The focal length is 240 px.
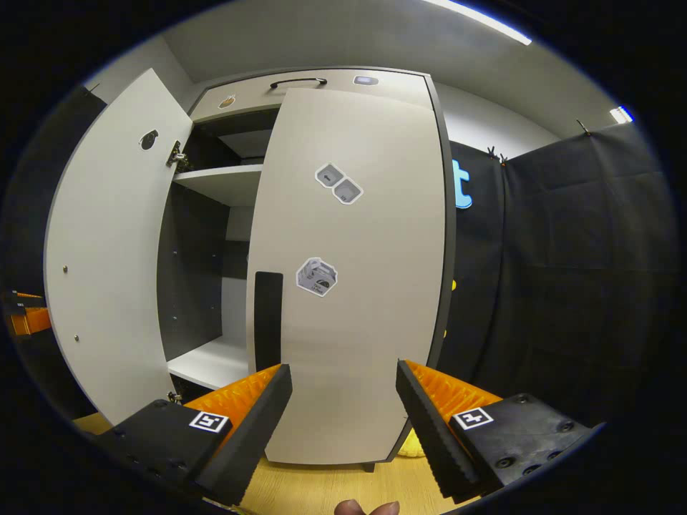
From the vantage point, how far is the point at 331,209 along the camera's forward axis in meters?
0.281

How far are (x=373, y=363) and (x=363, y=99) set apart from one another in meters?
0.469

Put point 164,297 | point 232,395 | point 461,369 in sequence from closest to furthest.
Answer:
point 232,395 < point 164,297 < point 461,369

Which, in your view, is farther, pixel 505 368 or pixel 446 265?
pixel 505 368

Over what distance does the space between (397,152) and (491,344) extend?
1.098 meters

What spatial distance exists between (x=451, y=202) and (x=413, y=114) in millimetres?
187

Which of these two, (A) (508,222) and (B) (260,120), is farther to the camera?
(A) (508,222)

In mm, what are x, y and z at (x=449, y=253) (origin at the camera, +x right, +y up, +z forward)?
(144, 7, 288)

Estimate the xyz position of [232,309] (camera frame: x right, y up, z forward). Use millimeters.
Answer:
(-348, -184, 646)

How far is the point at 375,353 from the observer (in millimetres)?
274

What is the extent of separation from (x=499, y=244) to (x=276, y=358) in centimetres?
116.1

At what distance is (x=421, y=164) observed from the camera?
11.54 inches

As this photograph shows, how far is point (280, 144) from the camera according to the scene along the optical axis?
11.28 inches

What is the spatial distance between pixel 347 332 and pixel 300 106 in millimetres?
395

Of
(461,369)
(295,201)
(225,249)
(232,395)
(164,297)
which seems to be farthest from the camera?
(461,369)

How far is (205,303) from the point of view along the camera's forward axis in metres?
0.536

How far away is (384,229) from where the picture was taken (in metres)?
0.283

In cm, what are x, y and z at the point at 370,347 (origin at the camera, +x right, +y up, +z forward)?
(3.5, -13.3, 27.4)

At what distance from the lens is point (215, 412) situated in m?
0.070

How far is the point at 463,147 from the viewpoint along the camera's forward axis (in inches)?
39.71

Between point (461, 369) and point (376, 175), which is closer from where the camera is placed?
point (376, 175)

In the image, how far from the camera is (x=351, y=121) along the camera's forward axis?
29.6 centimetres

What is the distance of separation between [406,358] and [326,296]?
0.147 m
